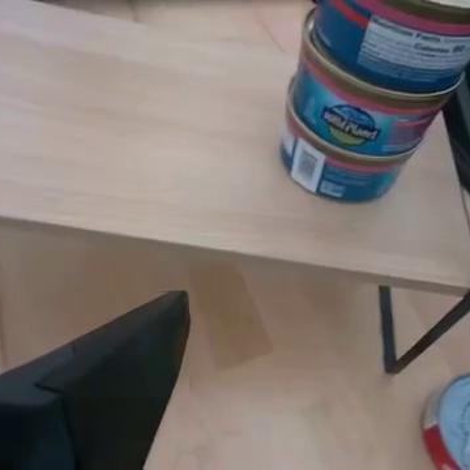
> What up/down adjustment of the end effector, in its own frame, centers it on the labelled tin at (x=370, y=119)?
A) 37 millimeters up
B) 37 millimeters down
A)
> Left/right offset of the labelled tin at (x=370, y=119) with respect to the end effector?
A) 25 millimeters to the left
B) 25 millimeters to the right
B)
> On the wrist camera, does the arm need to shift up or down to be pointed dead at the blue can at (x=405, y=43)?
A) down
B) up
B)
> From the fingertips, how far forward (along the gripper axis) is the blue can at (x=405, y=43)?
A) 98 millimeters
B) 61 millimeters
A)
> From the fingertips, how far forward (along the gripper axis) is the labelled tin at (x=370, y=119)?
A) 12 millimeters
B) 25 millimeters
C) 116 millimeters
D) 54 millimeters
C)
